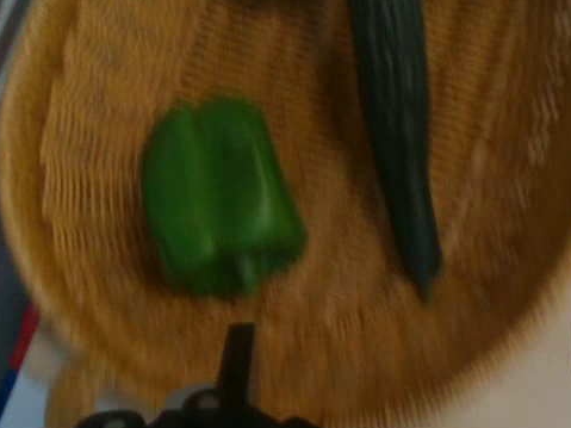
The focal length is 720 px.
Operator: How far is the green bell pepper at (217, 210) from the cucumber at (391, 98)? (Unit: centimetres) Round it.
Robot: My estimate is 9 centimetres.
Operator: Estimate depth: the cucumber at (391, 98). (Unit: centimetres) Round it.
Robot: Around 33 centimetres.
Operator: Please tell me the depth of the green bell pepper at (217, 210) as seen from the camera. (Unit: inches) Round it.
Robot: The camera is 13 inches from the green bell pepper at (217, 210).
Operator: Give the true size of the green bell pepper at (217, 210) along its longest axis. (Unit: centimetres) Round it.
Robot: 9 centimetres, roughly.
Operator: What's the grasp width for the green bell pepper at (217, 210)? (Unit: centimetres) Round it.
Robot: Approximately 6 centimetres.
